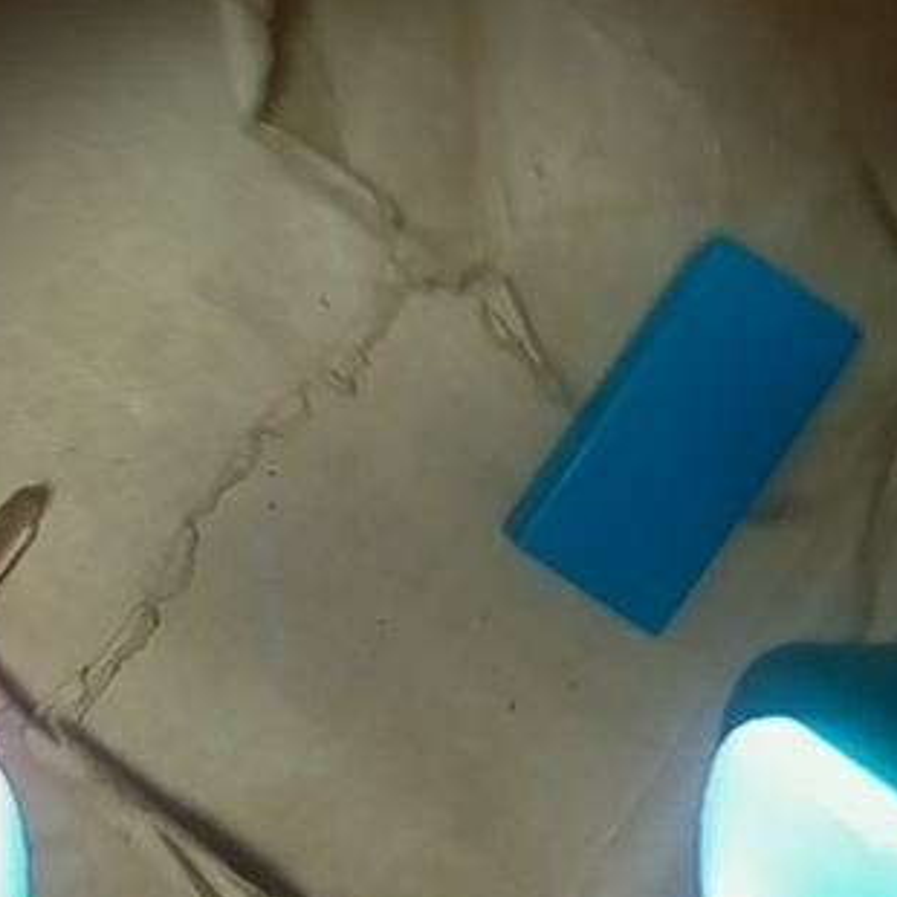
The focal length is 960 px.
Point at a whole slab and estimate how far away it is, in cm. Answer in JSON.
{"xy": [687, 432], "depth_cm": 15.2}
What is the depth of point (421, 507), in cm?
16.7
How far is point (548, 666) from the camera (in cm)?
16.7
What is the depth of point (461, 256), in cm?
16.3
